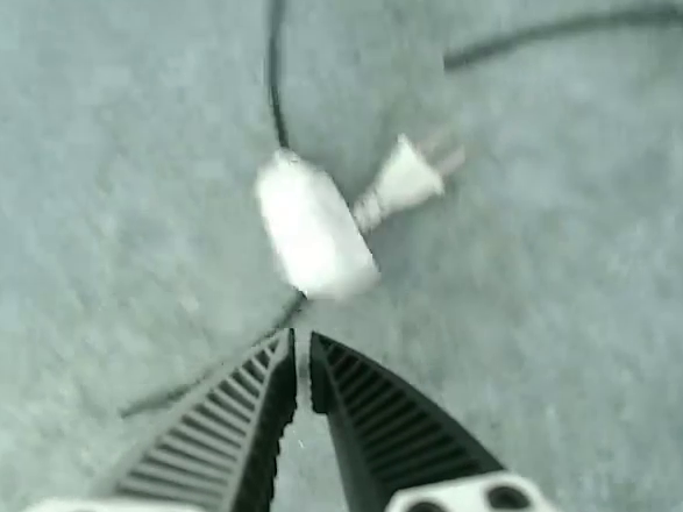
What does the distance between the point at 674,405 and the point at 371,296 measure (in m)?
0.121

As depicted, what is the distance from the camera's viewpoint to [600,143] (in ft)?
0.704

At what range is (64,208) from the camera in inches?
9.54

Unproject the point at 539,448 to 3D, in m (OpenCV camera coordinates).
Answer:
(0.075, 0.073, 0.199)

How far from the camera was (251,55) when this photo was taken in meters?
0.242

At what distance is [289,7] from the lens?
243 mm

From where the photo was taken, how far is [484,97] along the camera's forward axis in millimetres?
224

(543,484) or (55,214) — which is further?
(55,214)

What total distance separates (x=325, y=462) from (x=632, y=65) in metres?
0.206

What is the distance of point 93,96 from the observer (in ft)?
0.819

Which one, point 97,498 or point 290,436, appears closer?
point 97,498

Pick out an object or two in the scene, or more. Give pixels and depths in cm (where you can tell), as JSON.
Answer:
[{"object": "white rounded block", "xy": [312, 232], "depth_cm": 18.7}, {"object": "loose white two-prong plug", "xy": [407, 178], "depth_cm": 21.2}, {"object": "black cable", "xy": [277, 68]}]

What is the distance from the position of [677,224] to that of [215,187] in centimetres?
19.1

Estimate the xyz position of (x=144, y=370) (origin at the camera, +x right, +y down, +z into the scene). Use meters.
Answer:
(-0.083, 0.048, 0.225)

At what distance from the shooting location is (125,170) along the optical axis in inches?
9.50

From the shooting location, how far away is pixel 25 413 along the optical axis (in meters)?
0.229

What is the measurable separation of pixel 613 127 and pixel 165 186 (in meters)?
0.193
